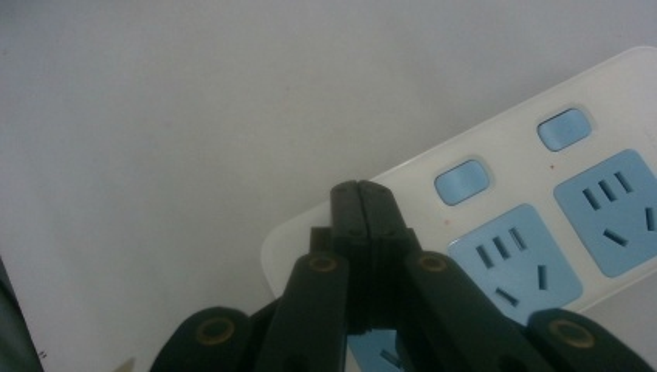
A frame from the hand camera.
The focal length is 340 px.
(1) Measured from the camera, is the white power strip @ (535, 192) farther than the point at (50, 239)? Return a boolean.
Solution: False
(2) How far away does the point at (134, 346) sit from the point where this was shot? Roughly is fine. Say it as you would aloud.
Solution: Fourteen centimetres.
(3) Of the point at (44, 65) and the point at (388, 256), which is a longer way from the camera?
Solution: The point at (44, 65).
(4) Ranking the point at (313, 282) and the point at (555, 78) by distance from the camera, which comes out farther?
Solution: The point at (555, 78).
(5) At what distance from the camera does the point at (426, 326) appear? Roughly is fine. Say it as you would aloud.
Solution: Six centimetres.
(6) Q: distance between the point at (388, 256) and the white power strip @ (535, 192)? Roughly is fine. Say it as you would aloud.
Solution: Seven centimetres.
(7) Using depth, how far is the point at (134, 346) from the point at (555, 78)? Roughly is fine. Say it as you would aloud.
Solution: Twenty-one centimetres.
